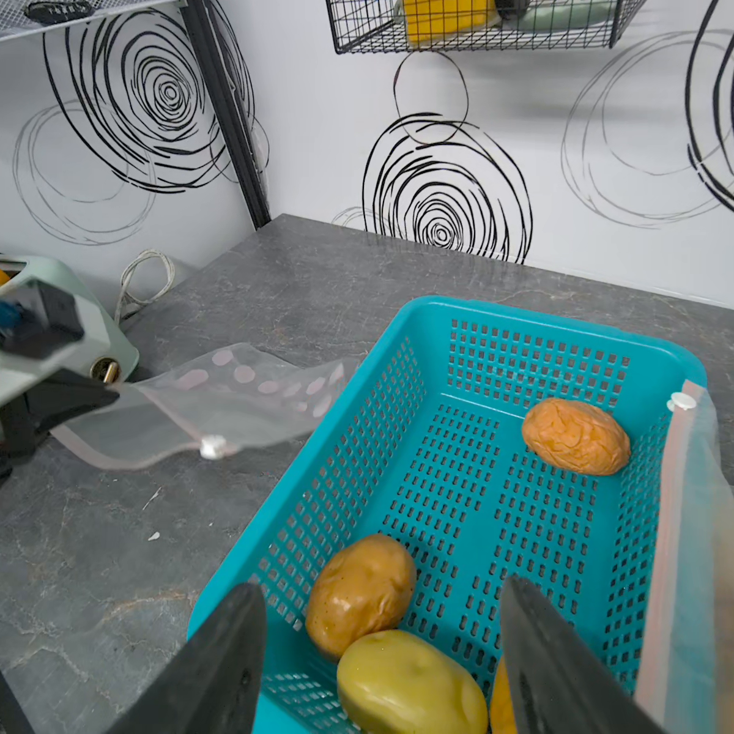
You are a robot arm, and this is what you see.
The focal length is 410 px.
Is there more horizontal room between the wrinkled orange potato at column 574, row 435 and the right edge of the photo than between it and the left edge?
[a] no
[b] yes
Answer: a
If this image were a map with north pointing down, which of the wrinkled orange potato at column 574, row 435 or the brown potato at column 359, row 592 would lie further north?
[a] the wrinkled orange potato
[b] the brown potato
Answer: b
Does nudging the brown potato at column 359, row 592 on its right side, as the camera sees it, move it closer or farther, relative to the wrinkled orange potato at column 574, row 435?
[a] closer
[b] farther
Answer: b
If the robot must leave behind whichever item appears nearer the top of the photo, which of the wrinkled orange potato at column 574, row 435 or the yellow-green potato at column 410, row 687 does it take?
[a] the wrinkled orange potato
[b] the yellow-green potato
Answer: b
